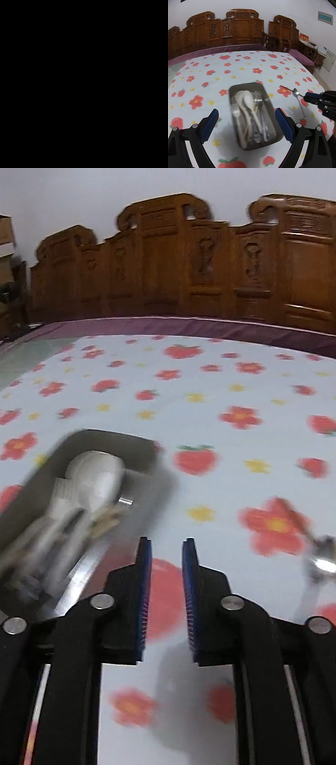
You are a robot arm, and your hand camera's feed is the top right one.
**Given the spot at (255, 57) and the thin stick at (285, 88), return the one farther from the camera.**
spot at (255, 57)

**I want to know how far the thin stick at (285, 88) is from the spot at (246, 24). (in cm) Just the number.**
120.3

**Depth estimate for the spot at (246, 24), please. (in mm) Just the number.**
1013

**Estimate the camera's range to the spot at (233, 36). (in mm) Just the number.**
1074

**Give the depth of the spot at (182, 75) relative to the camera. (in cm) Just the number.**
36.9

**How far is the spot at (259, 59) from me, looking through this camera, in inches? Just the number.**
21.9

